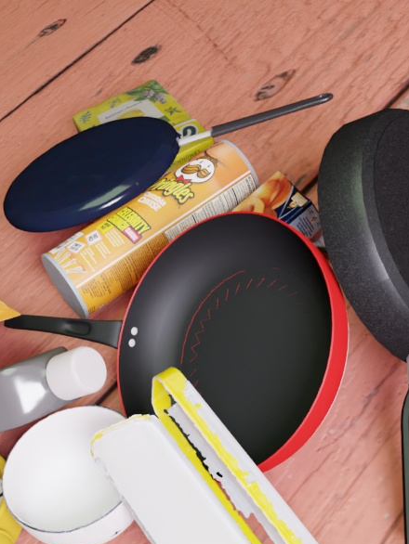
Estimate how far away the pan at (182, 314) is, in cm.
71.0
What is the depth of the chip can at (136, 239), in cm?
84.1
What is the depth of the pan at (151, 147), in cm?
86.4
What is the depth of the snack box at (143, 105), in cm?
98.6
